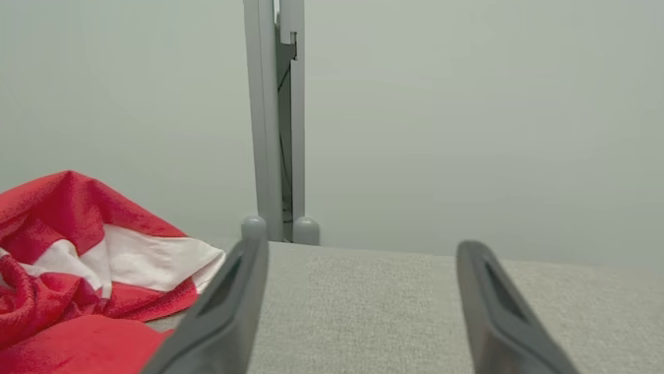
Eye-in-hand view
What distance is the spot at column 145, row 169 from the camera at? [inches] 28 inches
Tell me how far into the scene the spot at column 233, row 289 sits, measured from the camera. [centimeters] 9 centimeters
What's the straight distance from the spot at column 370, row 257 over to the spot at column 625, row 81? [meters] 0.42 meters
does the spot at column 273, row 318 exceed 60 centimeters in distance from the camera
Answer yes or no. no
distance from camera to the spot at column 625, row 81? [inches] 23 inches
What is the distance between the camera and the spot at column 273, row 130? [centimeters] 68 centimeters
